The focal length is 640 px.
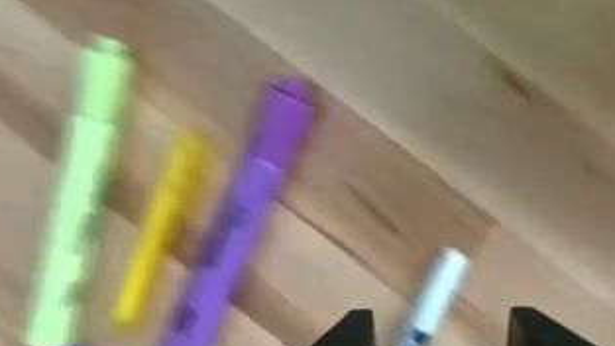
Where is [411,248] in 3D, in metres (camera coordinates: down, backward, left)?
(0.028, -0.229, -0.038)

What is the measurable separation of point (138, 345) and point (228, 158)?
0.087 m

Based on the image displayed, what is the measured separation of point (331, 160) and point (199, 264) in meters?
0.061

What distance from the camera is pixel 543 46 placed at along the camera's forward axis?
0.209 meters

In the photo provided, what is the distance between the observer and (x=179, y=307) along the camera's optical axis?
241 mm

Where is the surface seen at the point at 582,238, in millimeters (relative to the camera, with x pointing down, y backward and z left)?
(23, -211, -95)

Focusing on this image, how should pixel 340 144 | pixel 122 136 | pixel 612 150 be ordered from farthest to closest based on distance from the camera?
pixel 122 136, pixel 340 144, pixel 612 150

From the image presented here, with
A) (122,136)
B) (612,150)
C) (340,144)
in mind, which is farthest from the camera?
(122,136)

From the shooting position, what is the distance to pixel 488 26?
0.214m

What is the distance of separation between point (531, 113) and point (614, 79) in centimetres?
2.9

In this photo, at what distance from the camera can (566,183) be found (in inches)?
8.30

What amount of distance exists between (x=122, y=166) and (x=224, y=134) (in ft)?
0.144

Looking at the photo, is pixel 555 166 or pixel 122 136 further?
pixel 122 136

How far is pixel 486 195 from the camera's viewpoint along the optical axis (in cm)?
21.9

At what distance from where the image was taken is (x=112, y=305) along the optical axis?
0.264 metres

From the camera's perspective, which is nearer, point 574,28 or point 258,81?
point 574,28

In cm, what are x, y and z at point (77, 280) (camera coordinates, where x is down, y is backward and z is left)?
(4.2, -25.6, 8.8)

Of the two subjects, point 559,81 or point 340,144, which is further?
point 340,144

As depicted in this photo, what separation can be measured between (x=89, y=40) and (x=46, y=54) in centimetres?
1.9

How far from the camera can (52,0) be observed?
258 millimetres

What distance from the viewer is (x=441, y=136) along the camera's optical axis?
0.222 meters

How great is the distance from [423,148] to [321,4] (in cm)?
6.1

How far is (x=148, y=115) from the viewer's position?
0.826 ft
